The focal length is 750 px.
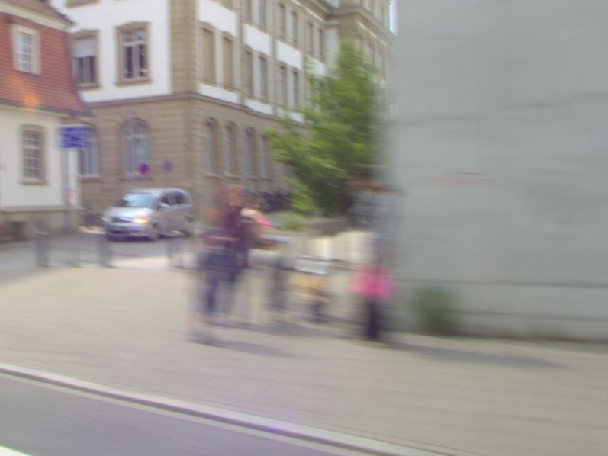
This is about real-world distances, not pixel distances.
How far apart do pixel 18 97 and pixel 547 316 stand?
19434mm

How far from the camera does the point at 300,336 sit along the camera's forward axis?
814 centimetres

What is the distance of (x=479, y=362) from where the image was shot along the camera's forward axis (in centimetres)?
710

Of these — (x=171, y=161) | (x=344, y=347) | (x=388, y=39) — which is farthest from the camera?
(x=171, y=161)

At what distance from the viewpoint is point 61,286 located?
11773 millimetres

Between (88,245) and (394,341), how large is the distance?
14.4m

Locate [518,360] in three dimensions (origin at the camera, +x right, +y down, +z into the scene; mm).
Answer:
(1823, 1118, 7165)

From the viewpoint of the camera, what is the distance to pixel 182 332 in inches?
329

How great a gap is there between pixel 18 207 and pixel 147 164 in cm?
1191

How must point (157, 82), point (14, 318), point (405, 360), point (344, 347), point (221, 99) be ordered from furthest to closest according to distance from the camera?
1. point (221, 99)
2. point (157, 82)
3. point (14, 318)
4. point (344, 347)
5. point (405, 360)

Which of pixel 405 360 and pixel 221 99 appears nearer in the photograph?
pixel 405 360

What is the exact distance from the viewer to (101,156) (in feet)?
125

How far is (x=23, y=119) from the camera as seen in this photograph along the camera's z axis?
2376cm

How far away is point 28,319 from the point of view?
922 cm

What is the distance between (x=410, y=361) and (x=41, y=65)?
21692mm

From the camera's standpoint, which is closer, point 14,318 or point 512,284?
point 512,284

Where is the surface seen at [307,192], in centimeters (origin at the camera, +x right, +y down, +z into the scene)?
(3, -128, 2897)

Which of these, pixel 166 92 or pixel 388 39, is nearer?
pixel 388 39

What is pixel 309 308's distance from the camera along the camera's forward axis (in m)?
9.05

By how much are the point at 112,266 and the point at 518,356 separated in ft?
28.8

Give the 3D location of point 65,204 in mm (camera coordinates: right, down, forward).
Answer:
(-8551, -797, 25974)

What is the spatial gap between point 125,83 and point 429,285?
31816 mm

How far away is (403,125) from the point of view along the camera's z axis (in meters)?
8.28
